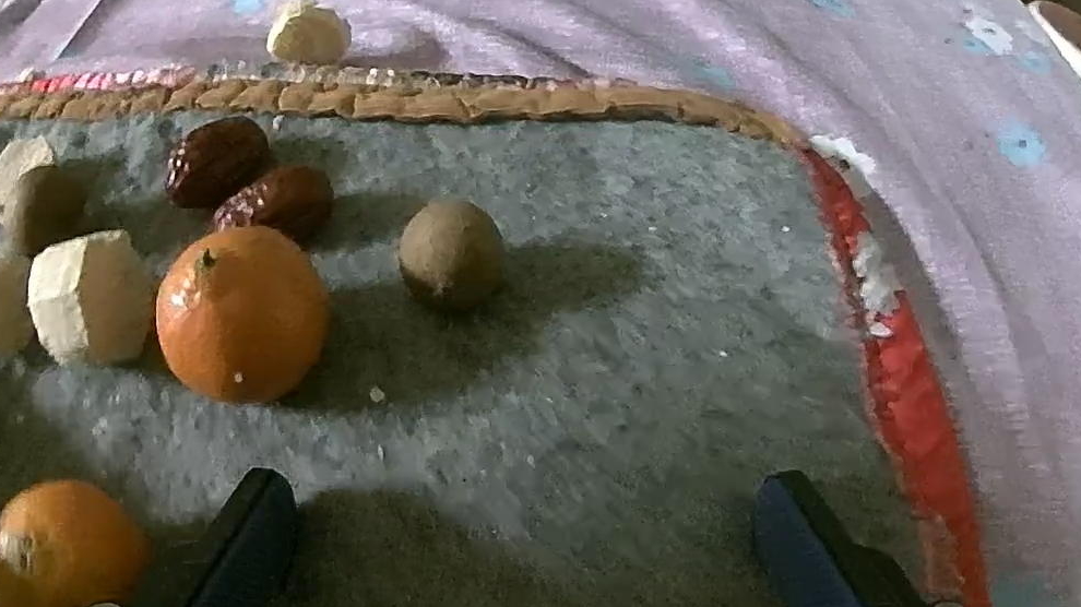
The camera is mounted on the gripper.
- At what distance from the camera does the small brown round fruit at 451,249 appear?
A) 0.06 m B) 0.13 m
- B
- how wide would u say the small brown round fruit at 451,249 is
A) 0.01 m B) 0.02 m
- B
- Tell me how far into the scene the orange at 238,302 sits, measured from the camera.
A) 0.11 m B) 0.04 m C) 0.06 m
- A
